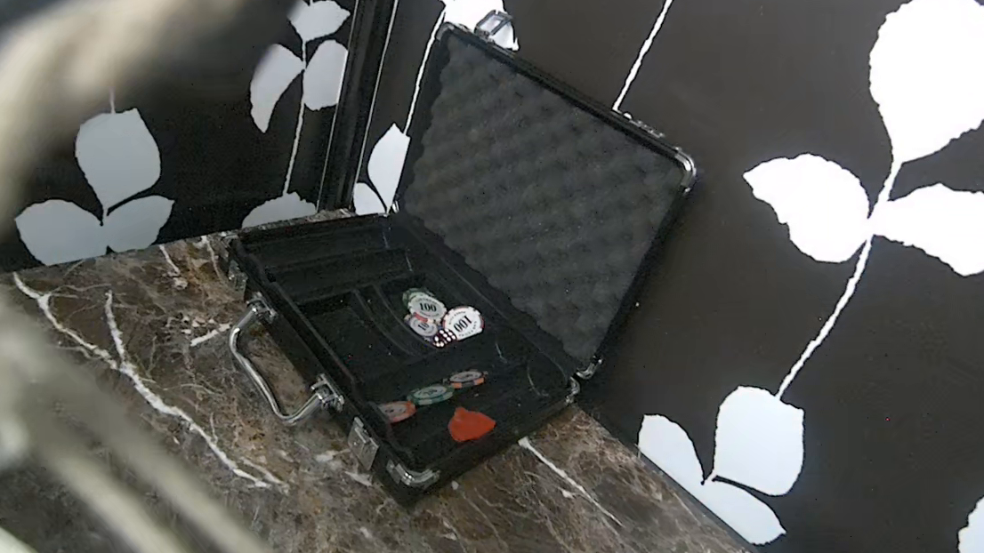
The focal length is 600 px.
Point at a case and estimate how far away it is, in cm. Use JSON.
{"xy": [538, 196], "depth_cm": 57.4}
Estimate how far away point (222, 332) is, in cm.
49.0
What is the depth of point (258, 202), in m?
0.713
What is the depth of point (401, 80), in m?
0.717
